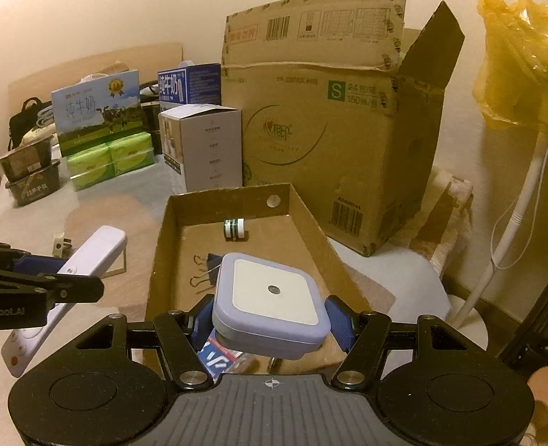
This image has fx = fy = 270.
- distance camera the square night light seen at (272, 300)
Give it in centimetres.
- It's about 12.1 centimetres away.
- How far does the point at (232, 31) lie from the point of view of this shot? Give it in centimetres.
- 44.6 centimetres, roughly.
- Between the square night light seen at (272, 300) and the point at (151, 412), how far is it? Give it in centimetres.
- I'd say 8.5 centimetres.
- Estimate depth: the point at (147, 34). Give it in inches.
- The depth is 55.7 inches.
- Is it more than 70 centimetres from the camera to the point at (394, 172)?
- No
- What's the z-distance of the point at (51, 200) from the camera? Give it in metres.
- The point at (51, 200) sits about 0.561 metres away.
